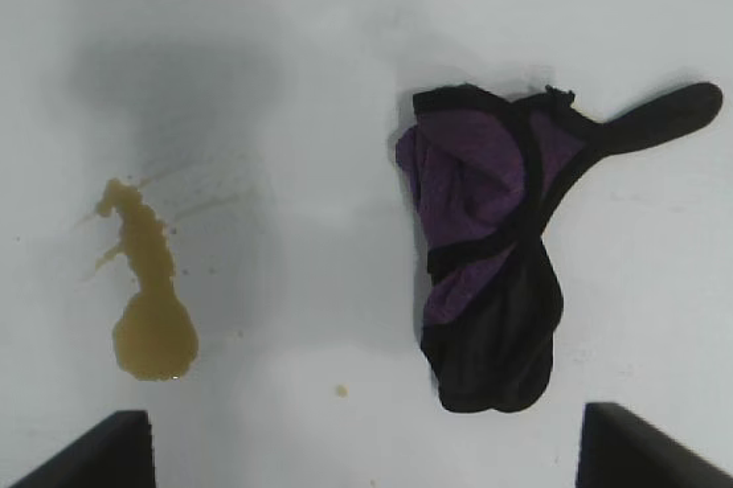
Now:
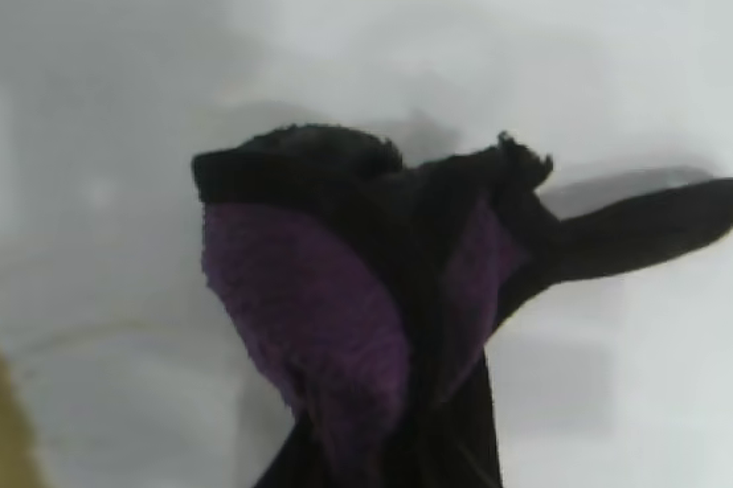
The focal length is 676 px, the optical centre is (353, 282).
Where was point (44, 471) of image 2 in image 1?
[176, 291]
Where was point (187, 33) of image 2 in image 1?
[276, 38]
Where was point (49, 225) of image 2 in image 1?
[192, 145]
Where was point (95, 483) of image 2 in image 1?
[205, 299]
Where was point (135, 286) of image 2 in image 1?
[237, 181]
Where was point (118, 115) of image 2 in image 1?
[235, 83]
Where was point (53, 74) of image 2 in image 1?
[201, 60]
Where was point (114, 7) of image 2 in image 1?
[238, 23]
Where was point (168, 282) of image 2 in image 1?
[255, 179]
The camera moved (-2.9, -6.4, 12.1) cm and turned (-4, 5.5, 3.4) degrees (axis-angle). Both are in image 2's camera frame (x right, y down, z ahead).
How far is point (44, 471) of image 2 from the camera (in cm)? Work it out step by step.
Same point in image 1: (176, 291)
Lens distortion: small
Corrected for the turn = (176, 291) rotated by (4, -5.5, -3.4) degrees = (104, 256)
Parallax in y = 256 - 471 = -215 px
Pixels from centre = 256 - 282 = -26 px
Depth = (focal length * move down - pixels from centre * move ahead) / parallax = (676 * (-6.4) - (-26) * 12.1) / (-215) = (-4326.4 - (-314.6)) / (-215) = -4011.8 / (-215) = 18.7 cm
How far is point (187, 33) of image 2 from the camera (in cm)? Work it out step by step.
Same point in image 1: (276, 38)
Lens distortion: small
Corrected for the turn = (276, 38) rotated by (4, -5.5, -3.4) degrees = (190, -14)
Parallax in y = -14 - 33 = -47 px
Pixels from centre = -14 - 282 = -296 px
Depth = (focal length * move down - pixels from centre * move ahead) / parallax = (676 * (-6.4) - (-296) * 12.1) / (-47) = (-4326.4 - (-3581.6)) / (-47) = -744.8 / (-47) = 15.8 cm
